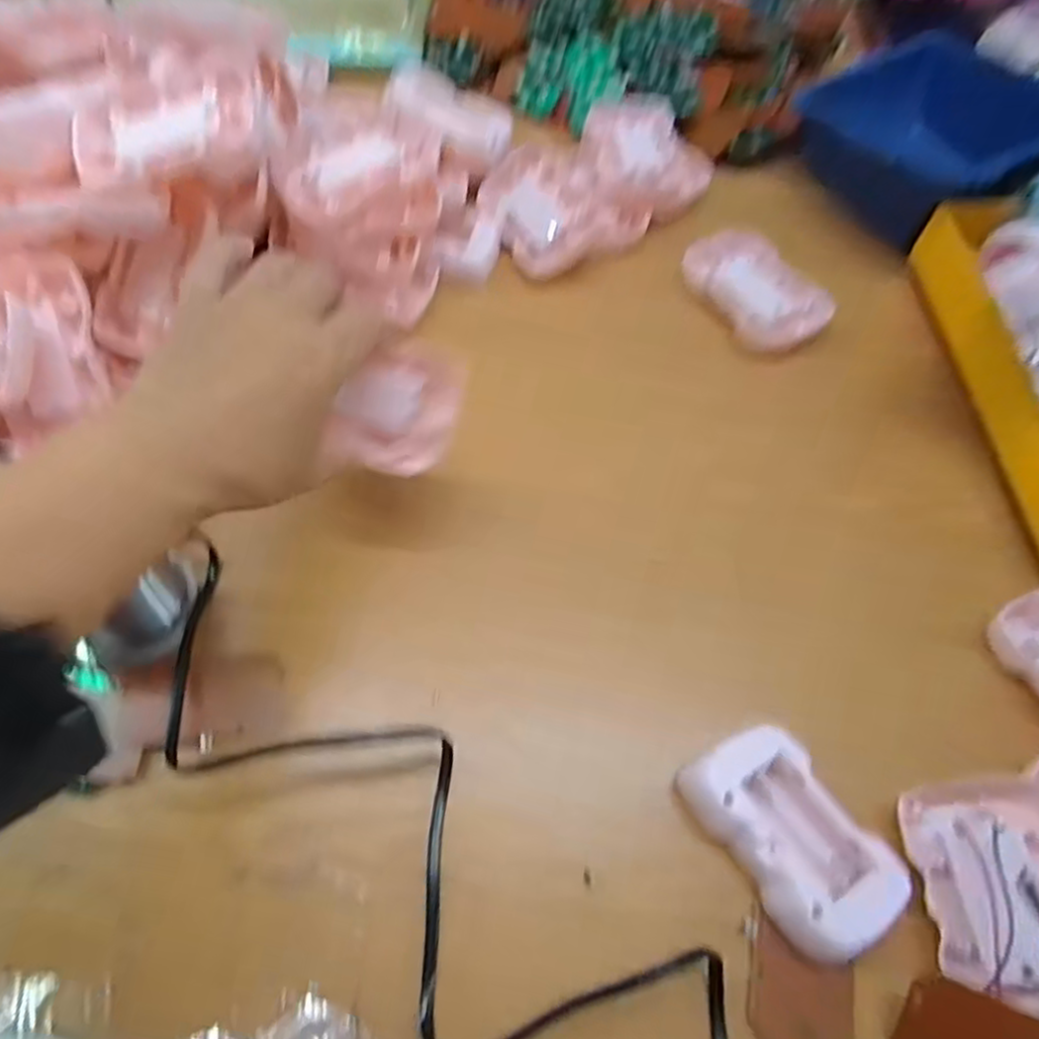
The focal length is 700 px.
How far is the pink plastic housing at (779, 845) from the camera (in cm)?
28.4
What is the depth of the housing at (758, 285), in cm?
42.9
